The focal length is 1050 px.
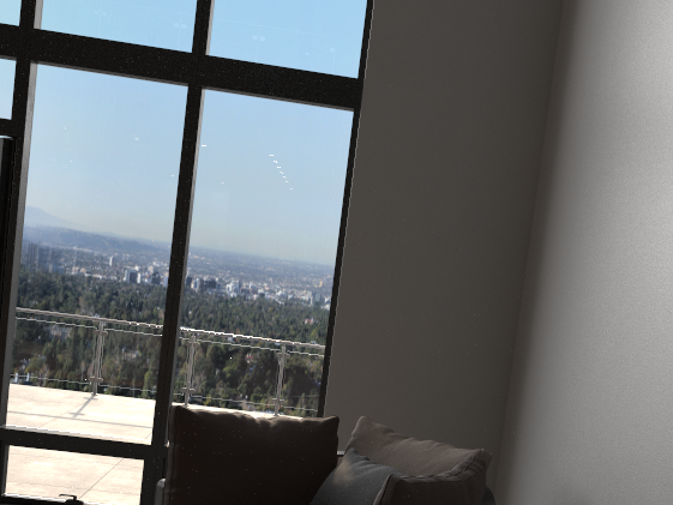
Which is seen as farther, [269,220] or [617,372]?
[269,220]

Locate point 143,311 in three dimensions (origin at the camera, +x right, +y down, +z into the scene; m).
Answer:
(-1.03, 0.32, 5.77)

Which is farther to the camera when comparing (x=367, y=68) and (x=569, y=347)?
(x=367, y=68)

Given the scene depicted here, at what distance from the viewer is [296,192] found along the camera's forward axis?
5.78 m

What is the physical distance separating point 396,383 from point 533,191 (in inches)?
48.6

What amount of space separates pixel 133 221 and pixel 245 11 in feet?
4.08

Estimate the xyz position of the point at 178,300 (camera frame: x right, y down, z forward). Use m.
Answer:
(-0.83, 0.26, 5.66)

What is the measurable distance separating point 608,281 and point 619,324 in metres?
0.27

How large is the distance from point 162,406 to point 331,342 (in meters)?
0.96

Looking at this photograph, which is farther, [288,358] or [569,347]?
[288,358]

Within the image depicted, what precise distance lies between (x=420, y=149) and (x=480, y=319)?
93cm

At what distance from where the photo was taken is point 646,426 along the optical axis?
3077 millimetres

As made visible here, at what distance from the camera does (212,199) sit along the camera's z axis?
5773 millimetres

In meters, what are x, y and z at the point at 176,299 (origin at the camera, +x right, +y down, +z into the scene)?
(-0.83, 0.25, 5.66)

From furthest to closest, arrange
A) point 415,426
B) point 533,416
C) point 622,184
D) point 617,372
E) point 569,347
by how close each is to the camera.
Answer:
1. point 415,426
2. point 533,416
3. point 569,347
4. point 622,184
5. point 617,372

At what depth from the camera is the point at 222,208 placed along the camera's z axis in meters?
5.77

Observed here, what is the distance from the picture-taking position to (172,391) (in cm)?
572

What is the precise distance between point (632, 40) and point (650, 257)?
1.04 meters

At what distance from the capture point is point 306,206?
577 cm

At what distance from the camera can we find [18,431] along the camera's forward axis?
5653 millimetres

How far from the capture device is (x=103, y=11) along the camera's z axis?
579 cm

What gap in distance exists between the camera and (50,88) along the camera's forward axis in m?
5.78

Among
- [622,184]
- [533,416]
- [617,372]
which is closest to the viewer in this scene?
[617,372]
